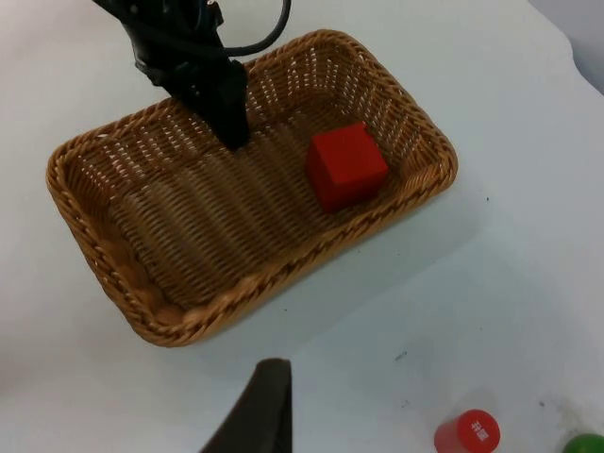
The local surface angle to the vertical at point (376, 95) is 15 deg.
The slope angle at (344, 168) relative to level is 2 deg.
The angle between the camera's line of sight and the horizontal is 61 deg.
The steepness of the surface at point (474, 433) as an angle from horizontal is 4 deg.
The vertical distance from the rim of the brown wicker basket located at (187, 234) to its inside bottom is 53 mm.
